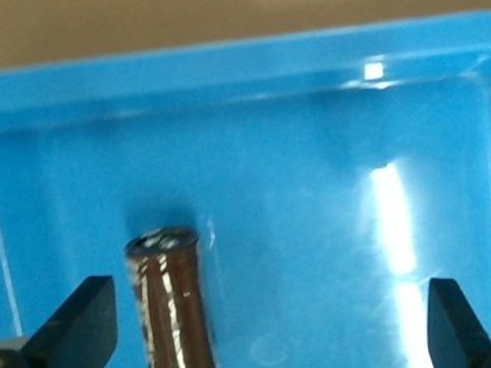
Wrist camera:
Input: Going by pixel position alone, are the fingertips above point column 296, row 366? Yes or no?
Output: Yes.
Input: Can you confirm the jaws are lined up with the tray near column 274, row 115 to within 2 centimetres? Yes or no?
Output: No.
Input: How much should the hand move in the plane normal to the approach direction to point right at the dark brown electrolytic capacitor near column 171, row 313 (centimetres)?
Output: Left: 4.1 centimetres and down: 2.0 centimetres.
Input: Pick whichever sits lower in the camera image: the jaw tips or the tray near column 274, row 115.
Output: The jaw tips.
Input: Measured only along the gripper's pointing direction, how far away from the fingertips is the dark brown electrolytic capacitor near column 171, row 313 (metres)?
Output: 0.037 metres.
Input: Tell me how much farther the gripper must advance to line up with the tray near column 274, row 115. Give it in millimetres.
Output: 62 millimetres.
